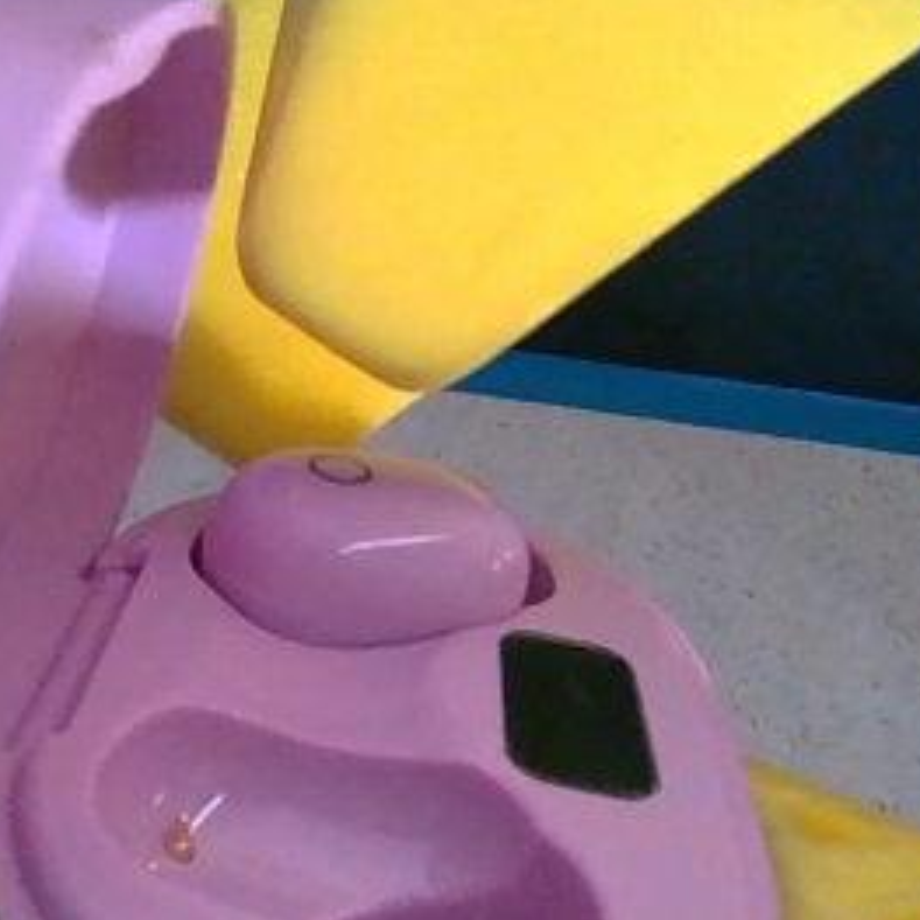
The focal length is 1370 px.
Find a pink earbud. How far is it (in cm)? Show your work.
Pixel: (358, 543)
Edge pixels: (197, 550), (529, 550)
Apparent span = 529 − 197 = 332 px
Actual span ≈ 2.1 cm
Depth = focal length × actual span / apparent span = 1370 × 2.1 / 332 = 8.7 cm
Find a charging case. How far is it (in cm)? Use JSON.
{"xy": [393, 911], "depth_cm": 6.6}
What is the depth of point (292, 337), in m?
0.11
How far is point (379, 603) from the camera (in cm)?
8.0
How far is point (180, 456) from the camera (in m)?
0.64
